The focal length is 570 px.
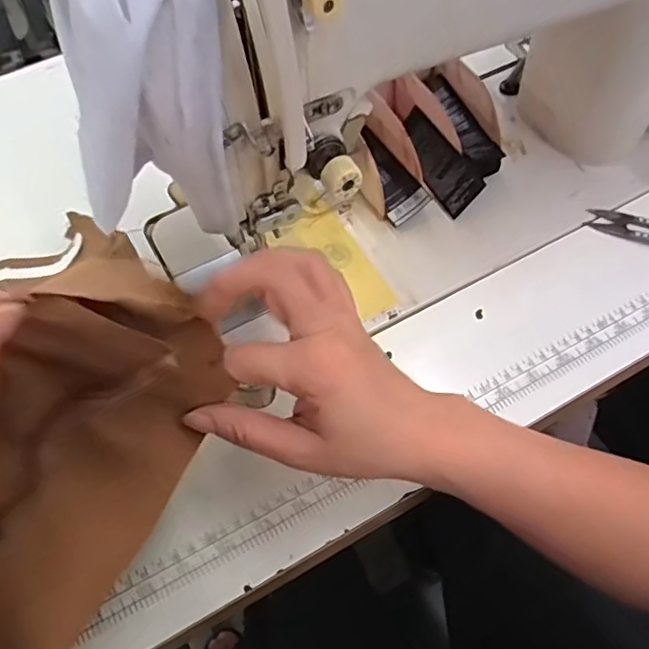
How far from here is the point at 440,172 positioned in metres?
0.46

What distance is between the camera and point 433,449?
0.26m

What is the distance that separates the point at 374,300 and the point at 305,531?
0.17m

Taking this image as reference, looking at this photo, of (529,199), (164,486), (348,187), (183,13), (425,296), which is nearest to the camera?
(183,13)

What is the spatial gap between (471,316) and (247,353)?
20.0cm

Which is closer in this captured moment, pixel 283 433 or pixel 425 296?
pixel 283 433

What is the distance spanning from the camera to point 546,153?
475mm

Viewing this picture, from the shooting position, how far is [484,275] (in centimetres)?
42.2

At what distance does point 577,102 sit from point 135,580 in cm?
45.2

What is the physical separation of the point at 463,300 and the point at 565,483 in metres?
0.17

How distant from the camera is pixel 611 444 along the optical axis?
99.6 cm

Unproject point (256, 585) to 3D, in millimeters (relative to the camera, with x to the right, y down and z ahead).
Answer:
(-38, 151, 316)

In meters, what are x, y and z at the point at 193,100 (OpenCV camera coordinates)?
(-0.056, -0.096, 0.265)

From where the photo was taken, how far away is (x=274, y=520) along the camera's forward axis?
0.33 m

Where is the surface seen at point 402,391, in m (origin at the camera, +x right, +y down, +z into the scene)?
(0.038, 0.033, 0.270)

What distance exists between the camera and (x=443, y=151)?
0.46m

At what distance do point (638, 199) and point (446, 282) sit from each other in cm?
18.2

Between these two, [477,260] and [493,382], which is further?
[477,260]

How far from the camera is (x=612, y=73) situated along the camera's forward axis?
0.41 m

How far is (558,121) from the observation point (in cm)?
46.4

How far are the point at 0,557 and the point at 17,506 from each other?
0.03 meters

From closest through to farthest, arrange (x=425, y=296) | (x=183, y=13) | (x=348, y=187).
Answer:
1. (x=183, y=13)
2. (x=348, y=187)
3. (x=425, y=296)

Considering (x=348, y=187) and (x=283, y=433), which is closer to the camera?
(x=283, y=433)
